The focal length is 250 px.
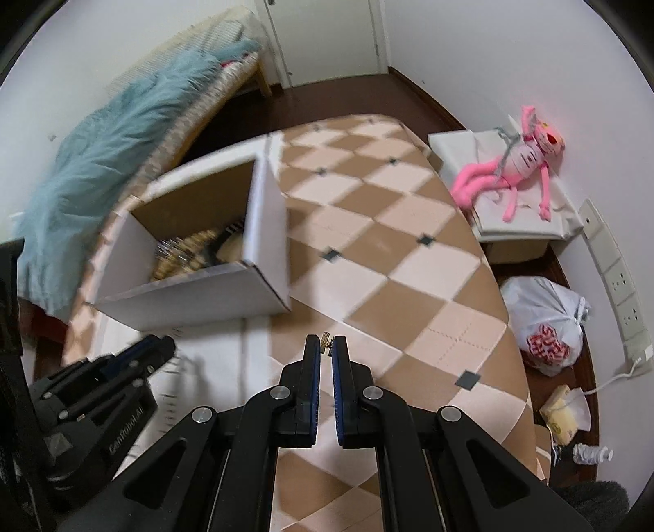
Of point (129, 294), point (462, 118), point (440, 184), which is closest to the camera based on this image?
point (129, 294)

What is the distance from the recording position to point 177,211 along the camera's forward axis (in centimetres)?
23.1

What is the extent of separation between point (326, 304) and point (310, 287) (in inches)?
0.79

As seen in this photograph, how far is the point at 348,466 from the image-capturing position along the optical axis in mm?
123

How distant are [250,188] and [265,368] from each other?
0.529 ft

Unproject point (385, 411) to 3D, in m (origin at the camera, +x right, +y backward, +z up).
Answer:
(0.017, -0.063, -0.042)

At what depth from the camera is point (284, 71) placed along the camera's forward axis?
1.661 metres

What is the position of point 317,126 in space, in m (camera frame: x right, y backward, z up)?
(-0.014, -0.347, 0.215)

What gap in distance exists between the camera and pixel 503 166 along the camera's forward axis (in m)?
0.520

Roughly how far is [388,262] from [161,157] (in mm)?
666

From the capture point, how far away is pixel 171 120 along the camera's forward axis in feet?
1.888

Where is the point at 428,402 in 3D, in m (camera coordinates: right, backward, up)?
(0.066, -0.136, -0.087)

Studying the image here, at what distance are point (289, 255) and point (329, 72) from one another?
7.308 feet

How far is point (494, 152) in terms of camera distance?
0.598m

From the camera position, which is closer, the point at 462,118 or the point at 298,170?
the point at 298,170

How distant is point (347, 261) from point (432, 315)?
80 mm

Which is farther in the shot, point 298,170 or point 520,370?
point 298,170

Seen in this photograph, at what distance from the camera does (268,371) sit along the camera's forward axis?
0.551ft

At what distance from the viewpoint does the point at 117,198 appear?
40.1cm

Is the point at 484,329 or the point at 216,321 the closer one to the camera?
the point at 484,329

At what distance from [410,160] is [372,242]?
0.130m

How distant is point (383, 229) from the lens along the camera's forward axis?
0.217 metres

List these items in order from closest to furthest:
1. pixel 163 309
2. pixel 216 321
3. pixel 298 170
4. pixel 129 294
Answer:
pixel 129 294 < pixel 163 309 < pixel 216 321 < pixel 298 170
